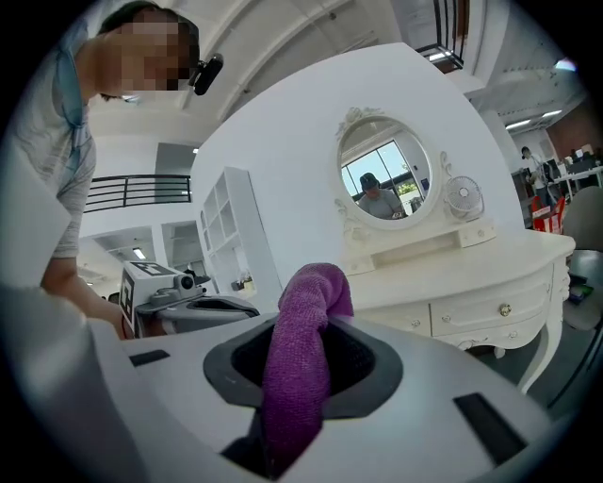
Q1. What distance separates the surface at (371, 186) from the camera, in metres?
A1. About 0.691 metres

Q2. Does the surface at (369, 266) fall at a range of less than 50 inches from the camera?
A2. Yes

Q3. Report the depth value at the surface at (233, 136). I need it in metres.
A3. About 1.436 metres

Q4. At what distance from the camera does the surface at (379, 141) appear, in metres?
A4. About 0.626 metres

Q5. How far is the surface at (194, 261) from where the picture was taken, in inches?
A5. About 147.9 inches

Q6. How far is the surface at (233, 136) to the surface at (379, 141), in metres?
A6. About 1.726 metres

